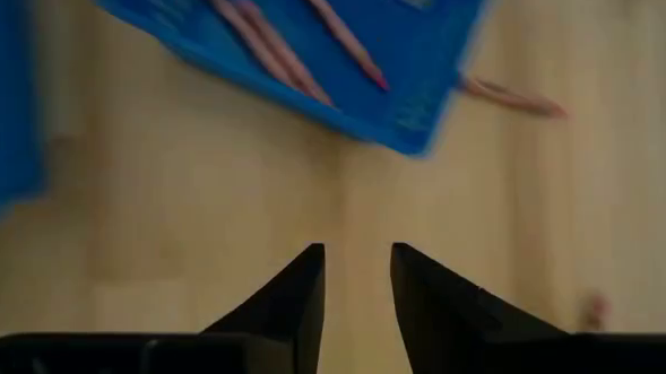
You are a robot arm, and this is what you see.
<question>For this image, determine the depth of the spot at pixel (443, 298). (in inches) Number only.</question>
<answer>2.8</answer>
<question>Looking at this photo, is the spot at pixel (634, 15) or the spot at pixel (113, 106) farther from where the picture was taken?</question>
<answer>spot at pixel (634, 15)</answer>
<question>Compute the depth difference, the spot at pixel (562, 116) minus the spot at pixel (188, 280). (in inches) Number only.</question>
<answer>2.4</answer>
<question>Could you estimate how far the spot at pixel (636, 162) is from the camera? (in inches) Number only.</question>
<answer>10.6</answer>
<question>Depth reading at the spot at pixel (37, 224)? (in inches) Number only.</question>
<answer>7.1</answer>
